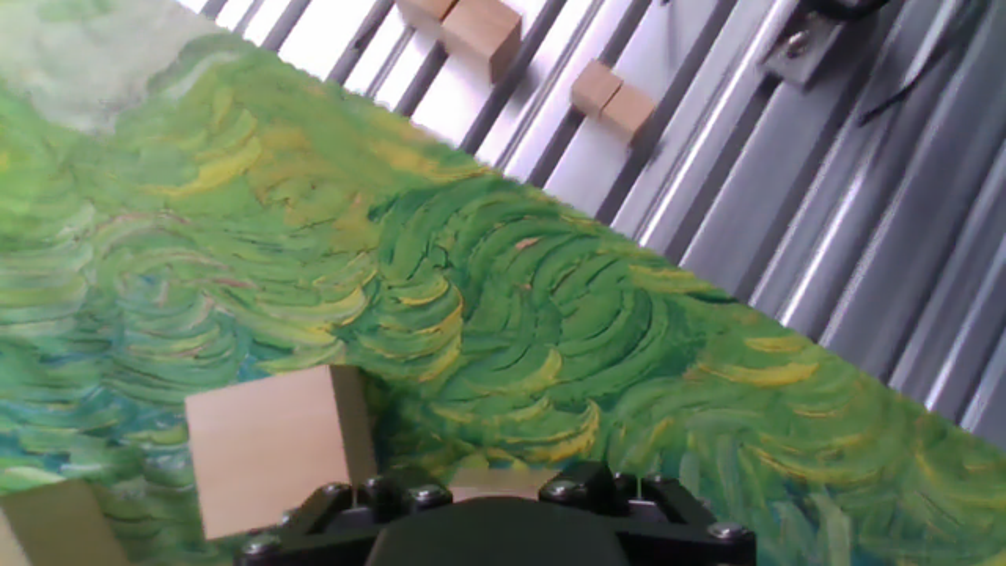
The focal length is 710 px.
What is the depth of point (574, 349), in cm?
35.2
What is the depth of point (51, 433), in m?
0.340
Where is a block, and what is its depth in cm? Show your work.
Pixel: (280, 442)
Edges: (193, 469), (368, 429)
Size in the image = √((368 - 193)² + (469 - 429)²) = 180 px
Real size ≈ 7.4 cm
Depth = focal length × real size / size in the image = 710 × 7.4 / 180 = 29.2 cm
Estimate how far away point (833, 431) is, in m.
0.348
